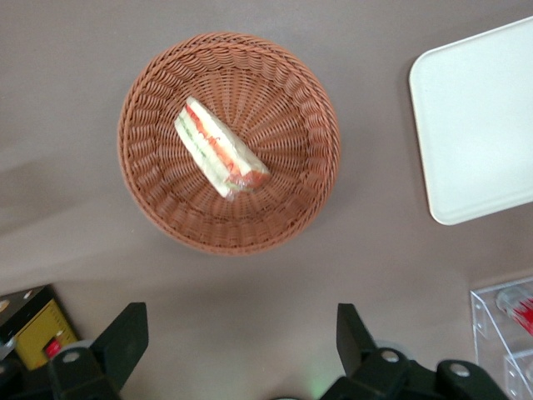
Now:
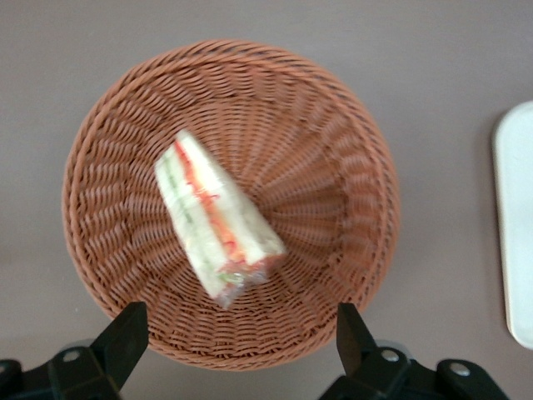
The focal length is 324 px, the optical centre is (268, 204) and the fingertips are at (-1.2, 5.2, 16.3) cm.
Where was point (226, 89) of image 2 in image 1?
[215, 64]
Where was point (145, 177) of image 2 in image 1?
[168, 133]
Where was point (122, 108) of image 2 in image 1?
[148, 87]
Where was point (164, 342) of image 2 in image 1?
[196, 241]
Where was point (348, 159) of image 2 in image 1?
[304, 105]
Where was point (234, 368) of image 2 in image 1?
[243, 253]
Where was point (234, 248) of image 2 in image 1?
[233, 167]
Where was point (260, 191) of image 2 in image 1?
[247, 133]
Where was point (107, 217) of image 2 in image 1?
[146, 162]
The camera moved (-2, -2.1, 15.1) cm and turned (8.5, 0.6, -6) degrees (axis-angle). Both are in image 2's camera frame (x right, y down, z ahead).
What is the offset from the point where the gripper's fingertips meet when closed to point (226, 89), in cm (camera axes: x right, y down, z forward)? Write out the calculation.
In image 1: (215, 64)
Lens distortion: small
Without the rotation = (215, 64) rotated by (-8.5, -0.6, 6) degrees = (226, 113)
Shift in y = 113 - 89 = 24 px
Pixels from centre = 113 - 204 = -91 px
Depth = (focal length * move down - pixels from centre * move ahead) / shift = (324 * (-2.1) - (-91) * 15.1) / 24 = (-680.4 - (-1374.1)) / 24 = 693.7 / 24 = 28.9 cm
Right of the camera = (x - centre x) * depth / focal length = (226 - 268) * 28.9 / 324 = -3.7 cm
Down from the camera = (y - centre y) * depth / focal length = (89 - 204) * 28.9 / 324 = -10.3 cm
Offset = (right, down, depth) - fingertips = (-3.7, -10.3, 28.9) - (-1.2, 5.2, 16.3) = (-2.5, -15.5, 12.6) cm
Between the fingers? no
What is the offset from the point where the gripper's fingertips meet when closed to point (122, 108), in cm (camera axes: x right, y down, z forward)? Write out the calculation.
In image 1: (148, 87)
Lens distortion: small
Without the rotation = (148, 87) rotated by (-8.5, -0.6, 6) degrees = (159, 127)
Shift in x = 159 - 122 = 37 px
Pixels from centre = 159 - 268 = -109 px
Depth = (focal length * move right - pixels from centre * move ahead) / shift = (324 * (-2) - (-109) * 15.1) / 37 = (-648 - (-1645.9)) / 37 = 997.9 / 37 = 27.0 cm
Right of the camera = (x - centre x) * depth / focal length = (122 - 268) * 27.0 / 324 = -12.2 cm
Down from the camera = (y - centre y) * depth / focal length = (108 - 204) * 27.0 / 324 = -8.0 cm
Offset = (right, down, depth) - fingertips = (-12.2, -8.0, 27.0) - (-1.2, 5.2, 16.3) = (-11.0, -13.2, 10.7) cm
Between the fingers? no
